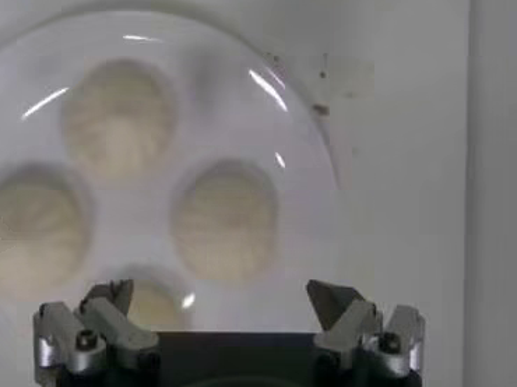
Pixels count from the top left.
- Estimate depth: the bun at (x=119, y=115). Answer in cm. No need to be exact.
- Roughly 35 cm
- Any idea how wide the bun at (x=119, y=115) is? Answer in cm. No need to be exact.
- Roughly 9 cm
